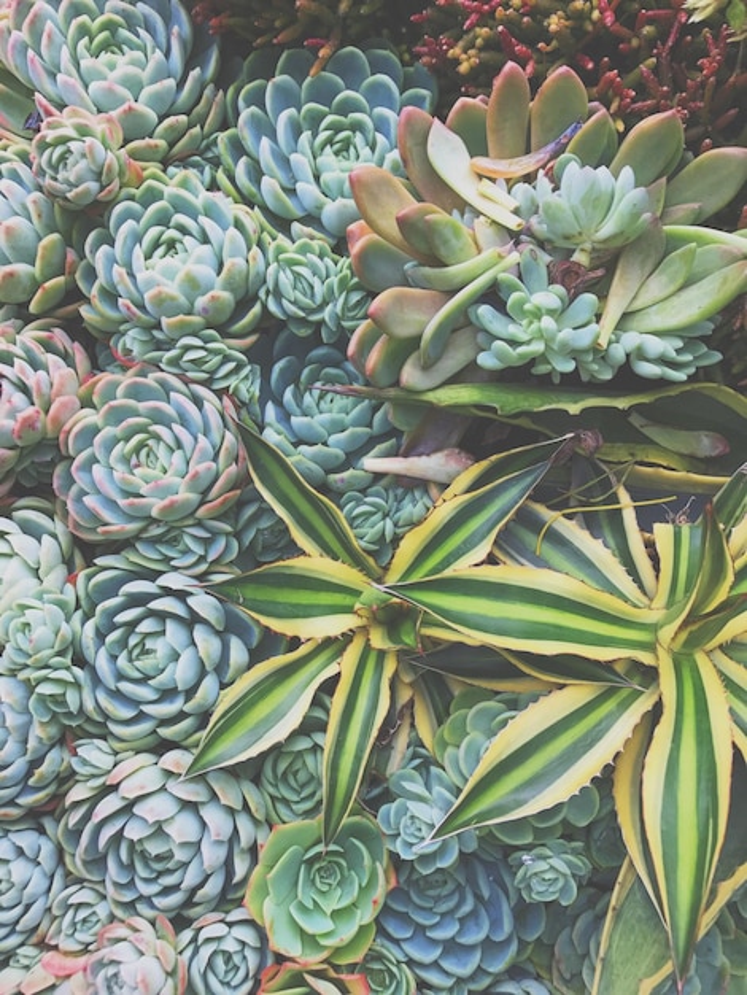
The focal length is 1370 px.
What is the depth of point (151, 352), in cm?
76.1
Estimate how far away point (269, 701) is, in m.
0.728
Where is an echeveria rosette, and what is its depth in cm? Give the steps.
Pixel: (315, 131)
Edge pixels: (234, 194), (417, 64)
Span in the image = √((417 - 234)² + (194 - 64)²) = 224 px
Real span ≈ 12.9 cm
Depth = focal length · real span / span in the image = 1370 · 12.9 / 224 = 78.9 cm
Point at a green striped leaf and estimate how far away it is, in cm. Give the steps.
Pixel: (687, 795)
Edge pixels: (681, 976), (693, 655)
Span in the image = √((693 - 681)² + (976 - 655)²) = 321 px
Real span ≈ 15.9 cm
Depth = focal length · real span / span in the image = 1370 · 15.9 / 321 = 67.9 cm
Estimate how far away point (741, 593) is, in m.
0.712
